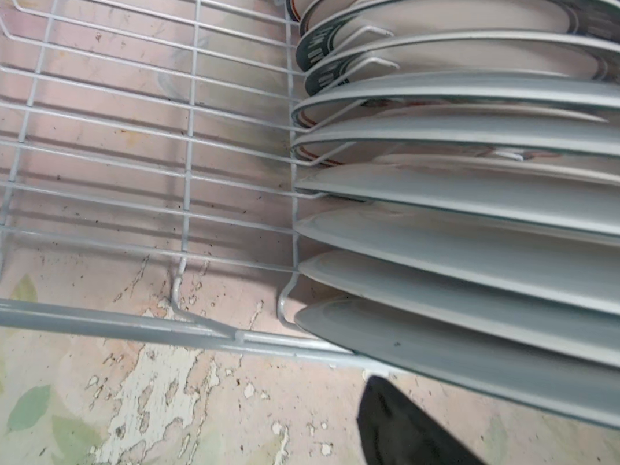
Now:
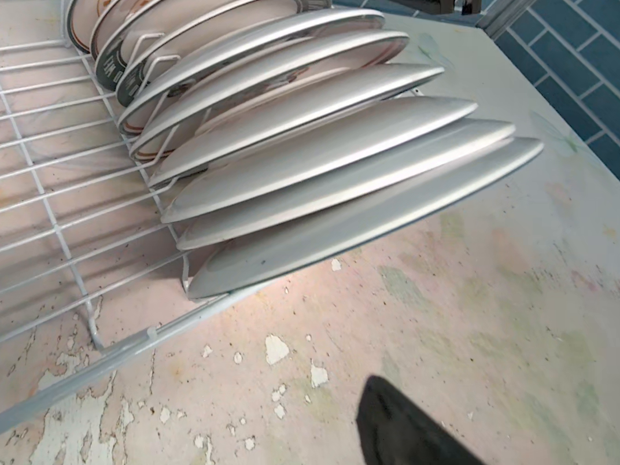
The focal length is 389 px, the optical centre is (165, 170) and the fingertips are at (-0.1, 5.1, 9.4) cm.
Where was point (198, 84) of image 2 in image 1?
[405, 108]
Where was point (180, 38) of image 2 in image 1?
[411, 47]
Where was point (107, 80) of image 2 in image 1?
[304, 58]
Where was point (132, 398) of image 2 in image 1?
[221, 363]
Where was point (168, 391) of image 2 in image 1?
[257, 369]
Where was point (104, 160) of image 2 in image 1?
[259, 135]
